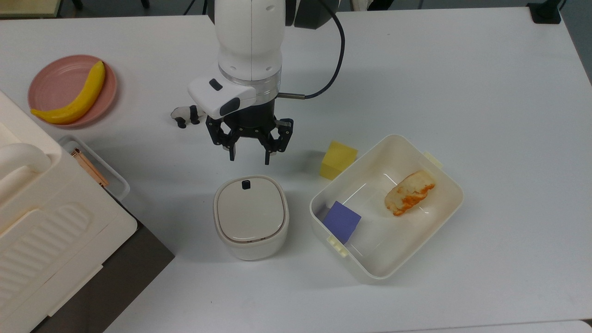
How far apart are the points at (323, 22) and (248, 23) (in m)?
0.151
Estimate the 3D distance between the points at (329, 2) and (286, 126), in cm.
20.1
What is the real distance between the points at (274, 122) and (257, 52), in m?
0.176
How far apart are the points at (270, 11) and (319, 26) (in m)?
0.141
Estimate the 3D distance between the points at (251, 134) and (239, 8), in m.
0.253
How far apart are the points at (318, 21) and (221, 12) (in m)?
0.157
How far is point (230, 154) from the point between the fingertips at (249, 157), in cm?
3.9
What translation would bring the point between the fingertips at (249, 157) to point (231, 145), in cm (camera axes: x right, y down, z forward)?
-2.7, -2.0, -4.4
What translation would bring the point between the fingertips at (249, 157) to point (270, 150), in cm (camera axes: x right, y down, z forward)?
4.0, -1.2, -4.2
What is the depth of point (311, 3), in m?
0.548
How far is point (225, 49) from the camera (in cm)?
51.4
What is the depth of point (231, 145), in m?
0.703
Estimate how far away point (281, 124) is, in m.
0.666
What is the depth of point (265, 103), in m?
0.601
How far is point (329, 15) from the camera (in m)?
0.575
